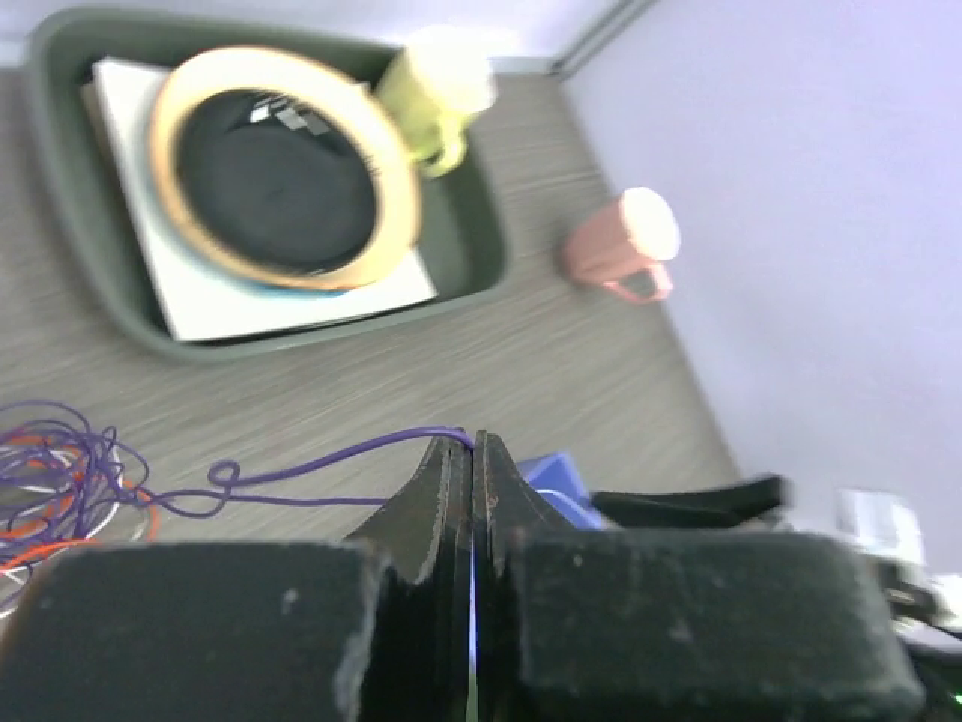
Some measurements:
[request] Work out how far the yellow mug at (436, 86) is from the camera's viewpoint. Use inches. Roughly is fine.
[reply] Around 19in.
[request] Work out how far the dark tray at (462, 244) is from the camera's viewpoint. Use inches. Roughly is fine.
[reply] Around 23in.
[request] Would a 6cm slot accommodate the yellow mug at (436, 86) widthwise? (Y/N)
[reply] N
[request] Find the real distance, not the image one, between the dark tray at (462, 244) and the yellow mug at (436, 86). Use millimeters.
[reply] About 151mm, straight-line.
